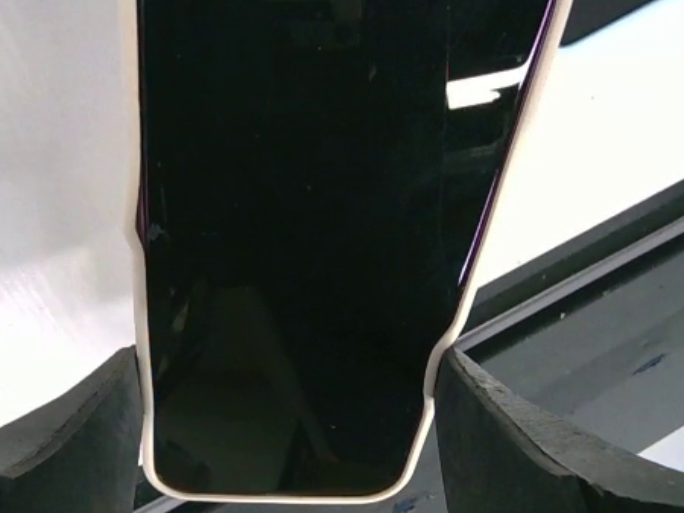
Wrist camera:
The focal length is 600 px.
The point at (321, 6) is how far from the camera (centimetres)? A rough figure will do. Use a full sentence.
Relative to the camera, the point at (321, 6) sits at a depth of 10 cm.

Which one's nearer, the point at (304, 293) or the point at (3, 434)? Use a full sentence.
When the point at (304, 293) and the point at (3, 434) are compared by distance to the camera, the closer is the point at (3, 434).

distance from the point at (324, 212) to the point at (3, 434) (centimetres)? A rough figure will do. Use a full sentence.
Measured in 3D, the distance from the point at (324, 212) to the point at (3, 434) is 7 cm.

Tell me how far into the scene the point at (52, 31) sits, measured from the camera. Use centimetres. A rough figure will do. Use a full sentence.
The camera is separated from the point at (52, 31) by 15 cm.

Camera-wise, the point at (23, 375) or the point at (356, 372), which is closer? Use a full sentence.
Comparing the point at (23, 375) and the point at (356, 372), the smaller distance from the camera belongs to the point at (356, 372).

